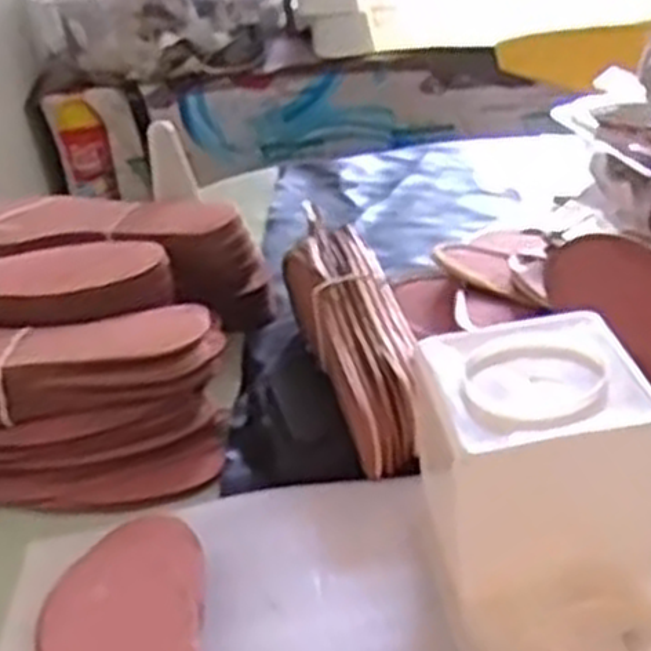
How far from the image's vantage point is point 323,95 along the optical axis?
1262 millimetres

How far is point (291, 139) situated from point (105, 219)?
49.7 centimetres

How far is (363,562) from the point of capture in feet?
1.811

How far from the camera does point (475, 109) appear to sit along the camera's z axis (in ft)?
4.241

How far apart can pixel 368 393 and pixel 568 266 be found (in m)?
0.158

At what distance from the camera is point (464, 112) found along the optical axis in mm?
1288

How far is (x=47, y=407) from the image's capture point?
672mm

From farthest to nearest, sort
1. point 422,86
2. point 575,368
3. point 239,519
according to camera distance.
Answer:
point 422,86 > point 239,519 > point 575,368

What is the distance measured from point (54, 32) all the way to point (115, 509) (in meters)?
0.828

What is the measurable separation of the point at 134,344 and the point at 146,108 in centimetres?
66.2

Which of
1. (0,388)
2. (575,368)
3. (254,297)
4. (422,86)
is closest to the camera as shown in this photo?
(575,368)

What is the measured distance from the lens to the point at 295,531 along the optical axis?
573 mm

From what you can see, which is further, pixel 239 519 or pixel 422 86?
pixel 422 86

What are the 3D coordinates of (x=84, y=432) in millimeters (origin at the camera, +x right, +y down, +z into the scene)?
(-146, 66, 672)

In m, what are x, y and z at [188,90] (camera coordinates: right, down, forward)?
(-0.153, -0.264, 1.263)

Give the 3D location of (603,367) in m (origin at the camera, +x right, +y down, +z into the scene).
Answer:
(0.127, 0.019, 0.487)

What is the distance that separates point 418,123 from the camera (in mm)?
1284

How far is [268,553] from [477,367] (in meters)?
0.156

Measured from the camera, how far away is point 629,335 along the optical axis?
61.5 centimetres

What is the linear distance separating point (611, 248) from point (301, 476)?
0.784 feet

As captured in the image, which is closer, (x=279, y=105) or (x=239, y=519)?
(x=239, y=519)

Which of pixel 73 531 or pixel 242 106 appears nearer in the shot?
pixel 73 531

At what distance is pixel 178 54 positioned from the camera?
1.263 metres
